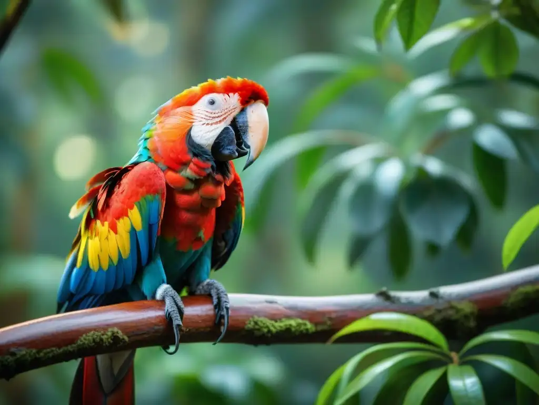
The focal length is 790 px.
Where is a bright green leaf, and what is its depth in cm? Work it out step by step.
Pixel: (396, 326)
Opposite edges: (335, 334), (445, 337)
Apparent size = √((445 − 335)² + (337 − 334)²) = 110 px
True size ≈ 12.0 cm
Depth = focal length × true size / apparent size = 790 × 12.0 / 110 = 86.2 cm
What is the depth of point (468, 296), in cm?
97.3
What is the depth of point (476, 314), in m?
0.96
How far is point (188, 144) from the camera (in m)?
0.93
